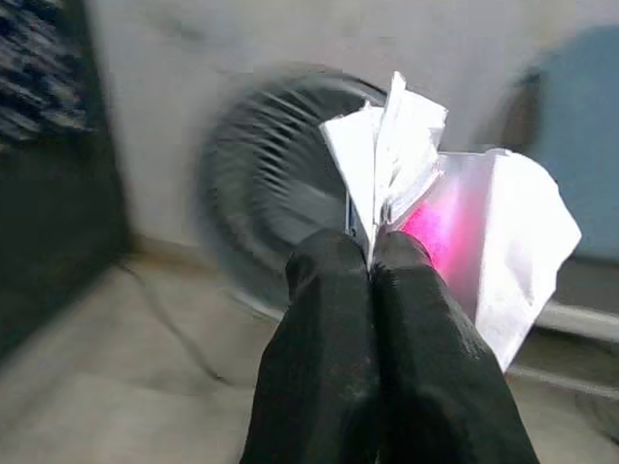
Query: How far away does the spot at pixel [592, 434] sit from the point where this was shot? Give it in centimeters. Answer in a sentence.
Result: The spot at pixel [592, 434] has a depth from the camera of 92.4 cm.
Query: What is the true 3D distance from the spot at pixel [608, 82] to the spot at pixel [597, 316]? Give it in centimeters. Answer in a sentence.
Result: The spot at pixel [608, 82] and the spot at pixel [597, 316] are 43.8 cm apart.
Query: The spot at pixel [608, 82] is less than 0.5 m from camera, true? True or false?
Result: false
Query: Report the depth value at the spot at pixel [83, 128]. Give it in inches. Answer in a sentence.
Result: The distance from the camera to the spot at pixel [83, 128] is 40.2 in.
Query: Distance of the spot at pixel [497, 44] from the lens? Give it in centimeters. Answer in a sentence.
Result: The distance between the lens and the spot at pixel [497, 44] is 91.6 cm.
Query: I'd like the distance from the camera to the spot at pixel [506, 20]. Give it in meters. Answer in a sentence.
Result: Relative to the camera, the spot at pixel [506, 20] sits at a depth of 0.892 m.
